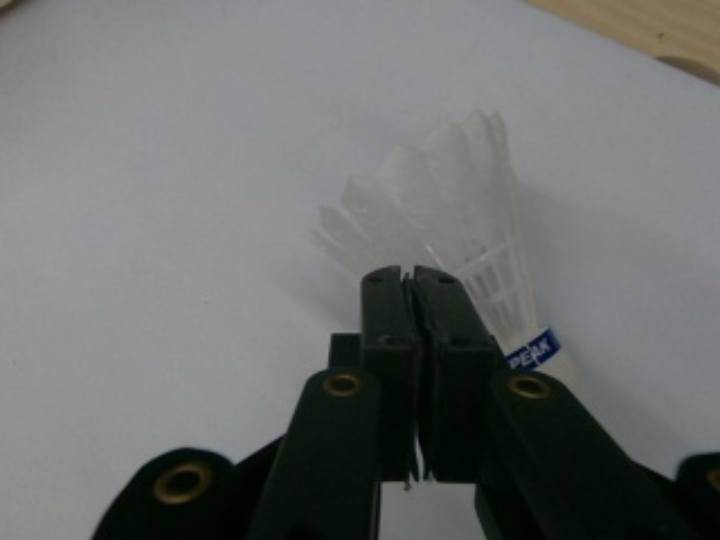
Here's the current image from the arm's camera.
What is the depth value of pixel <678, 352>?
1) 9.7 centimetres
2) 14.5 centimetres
2
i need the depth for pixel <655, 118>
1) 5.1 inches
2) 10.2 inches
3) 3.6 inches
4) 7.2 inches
4
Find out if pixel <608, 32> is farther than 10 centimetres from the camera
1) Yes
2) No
1
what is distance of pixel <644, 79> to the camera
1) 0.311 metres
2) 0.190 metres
2
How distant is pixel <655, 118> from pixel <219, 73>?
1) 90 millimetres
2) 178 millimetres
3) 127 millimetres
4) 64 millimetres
2
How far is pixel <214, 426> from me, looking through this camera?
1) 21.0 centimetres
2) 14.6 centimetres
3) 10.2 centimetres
2
